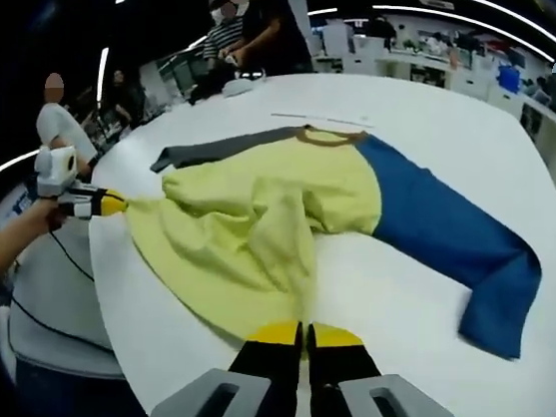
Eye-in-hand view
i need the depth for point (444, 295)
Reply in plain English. In this image, the depth of point (444, 295) is roughly 5.2 inches.
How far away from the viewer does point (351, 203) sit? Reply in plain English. Looking through the camera, point (351, 203) is about 8.9 inches away.
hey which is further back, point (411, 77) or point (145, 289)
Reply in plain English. Comparing point (411, 77) with point (145, 289), the object at greater depth is point (411, 77).
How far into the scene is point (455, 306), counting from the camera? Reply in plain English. The distance from the camera to point (455, 306) is 4.8 inches.
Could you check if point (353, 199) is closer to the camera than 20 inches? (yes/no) Yes
